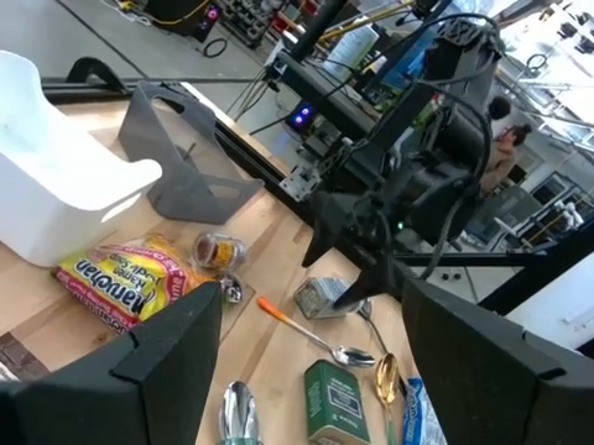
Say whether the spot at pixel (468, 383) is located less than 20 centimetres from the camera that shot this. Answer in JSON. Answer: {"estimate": true}
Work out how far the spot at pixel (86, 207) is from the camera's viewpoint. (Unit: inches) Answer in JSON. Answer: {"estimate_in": 11.7}
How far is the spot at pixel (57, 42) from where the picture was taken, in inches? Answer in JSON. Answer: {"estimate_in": 106.8}
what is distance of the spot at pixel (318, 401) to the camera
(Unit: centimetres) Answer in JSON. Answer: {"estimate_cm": 39.8}
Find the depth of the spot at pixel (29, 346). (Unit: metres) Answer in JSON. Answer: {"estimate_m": 0.276}
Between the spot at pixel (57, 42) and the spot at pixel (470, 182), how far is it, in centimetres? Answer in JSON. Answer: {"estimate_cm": 318.9}
